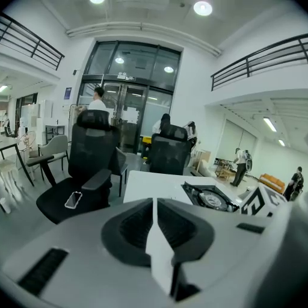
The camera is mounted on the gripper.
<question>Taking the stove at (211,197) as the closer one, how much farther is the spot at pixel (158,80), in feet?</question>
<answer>About 7.8 ft.</answer>
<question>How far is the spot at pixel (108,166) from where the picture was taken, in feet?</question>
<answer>About 2.4 ft.</answer>
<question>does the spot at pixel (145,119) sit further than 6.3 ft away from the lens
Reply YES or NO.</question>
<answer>YES.</answer>
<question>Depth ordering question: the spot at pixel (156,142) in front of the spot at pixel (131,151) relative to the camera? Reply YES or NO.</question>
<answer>YES.</answer>
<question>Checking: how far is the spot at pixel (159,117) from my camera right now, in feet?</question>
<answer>About 10.2 ft.</answer>
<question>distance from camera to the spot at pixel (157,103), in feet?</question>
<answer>About 9.8 ft.</answer>
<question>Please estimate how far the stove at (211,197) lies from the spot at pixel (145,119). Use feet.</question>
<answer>About 10.3 ft.</answer>
